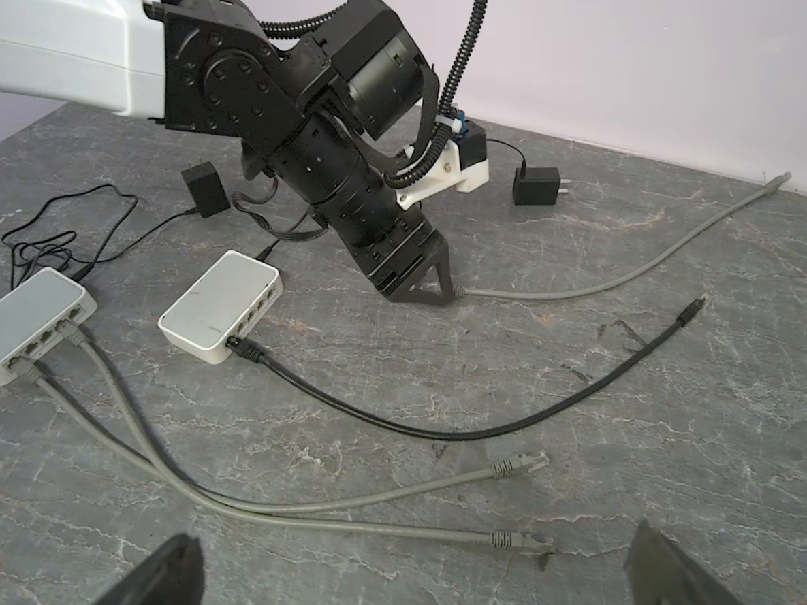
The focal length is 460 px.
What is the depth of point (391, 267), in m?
0.36
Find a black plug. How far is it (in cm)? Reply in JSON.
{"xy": [202, 176], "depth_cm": 51.6}
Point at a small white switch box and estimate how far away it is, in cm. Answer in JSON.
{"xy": [216, 312], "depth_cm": 42.9}
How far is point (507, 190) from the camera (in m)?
0.57
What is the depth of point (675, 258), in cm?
49.3
